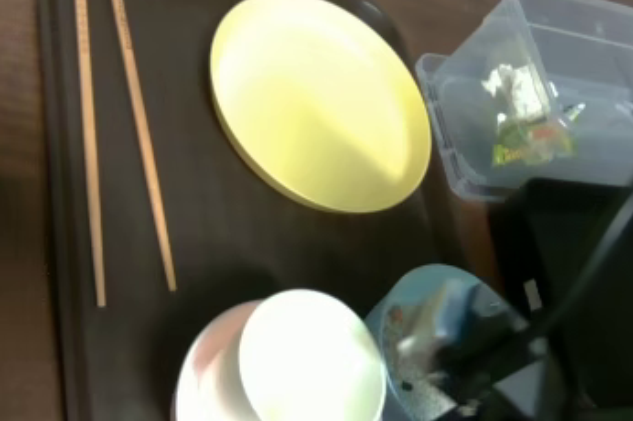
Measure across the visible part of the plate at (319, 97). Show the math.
Physical span ≈ 18.5 cm
Edge pixels: (227, 14), (408, 195)
Span in the image = √((408 - 227)² + (195 - 14)²) = 256 px
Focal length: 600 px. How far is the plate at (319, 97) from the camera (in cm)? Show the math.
Distance from the camera = focal length × physical span / span in the image = 600 × 18.5 / 256 = 43.4 cm
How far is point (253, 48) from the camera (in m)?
0.44
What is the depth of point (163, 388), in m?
0.33
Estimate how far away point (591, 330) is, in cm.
49.5
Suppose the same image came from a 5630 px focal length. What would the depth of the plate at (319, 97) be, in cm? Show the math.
Distance from the camera = focal length × physical span / span in the image = 5630 × 18.5 / 256 = 406.9 cm
